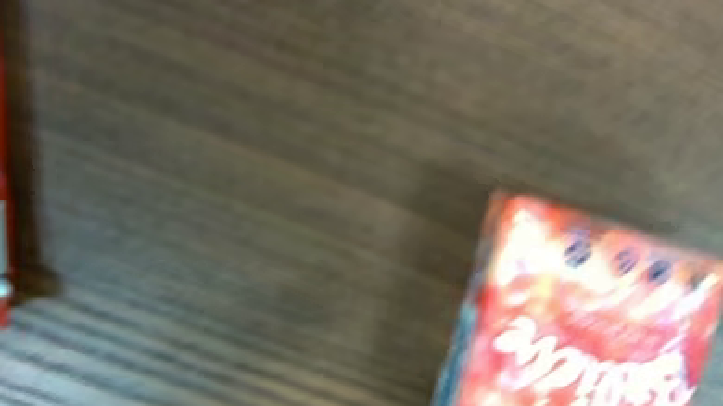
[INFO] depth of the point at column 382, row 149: 14.9 centimeters
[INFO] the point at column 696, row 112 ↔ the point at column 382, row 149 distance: 7.9 centimeters
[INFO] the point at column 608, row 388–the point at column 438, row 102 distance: 7.7 centimeters
